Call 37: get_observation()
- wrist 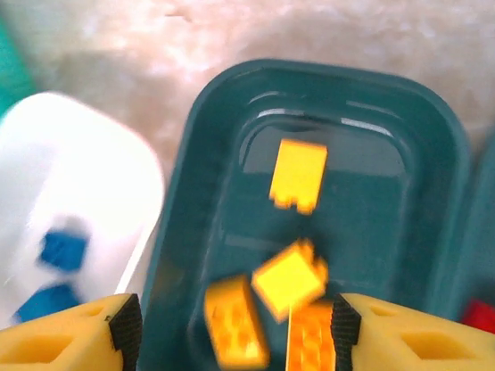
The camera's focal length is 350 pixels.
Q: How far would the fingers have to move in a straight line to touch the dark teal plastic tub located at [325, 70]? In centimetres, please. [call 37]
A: around 16 centimeters
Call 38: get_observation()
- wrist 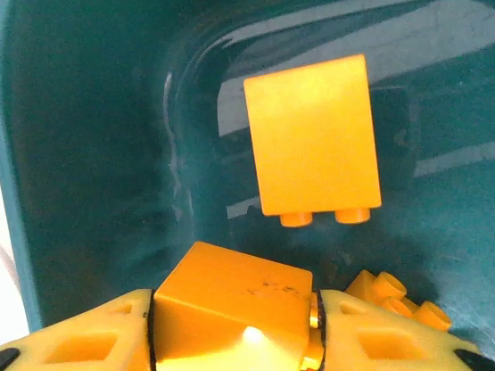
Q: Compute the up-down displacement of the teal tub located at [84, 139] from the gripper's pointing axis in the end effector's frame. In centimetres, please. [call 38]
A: up 4 centimeters
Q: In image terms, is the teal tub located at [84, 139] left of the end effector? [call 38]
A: yep
